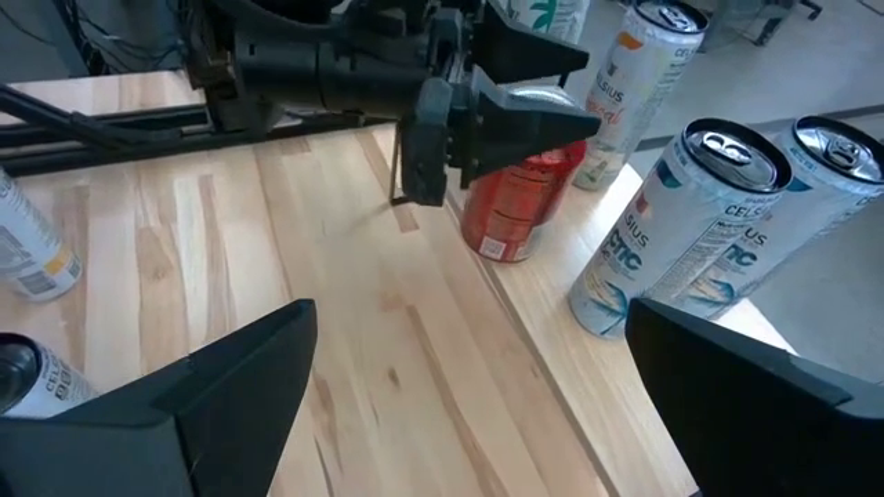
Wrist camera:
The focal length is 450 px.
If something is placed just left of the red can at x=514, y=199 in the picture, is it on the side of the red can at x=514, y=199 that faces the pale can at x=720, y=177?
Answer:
No.
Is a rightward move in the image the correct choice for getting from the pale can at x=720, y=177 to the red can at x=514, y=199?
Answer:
No.
